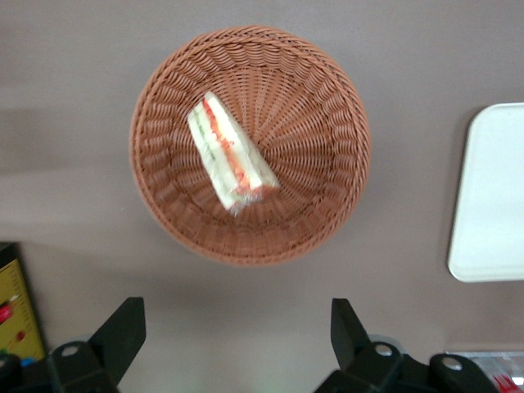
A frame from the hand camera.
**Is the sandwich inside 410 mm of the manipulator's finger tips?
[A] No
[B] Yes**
B

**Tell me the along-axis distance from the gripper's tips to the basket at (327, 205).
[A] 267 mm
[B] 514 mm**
A

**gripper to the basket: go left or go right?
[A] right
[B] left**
A

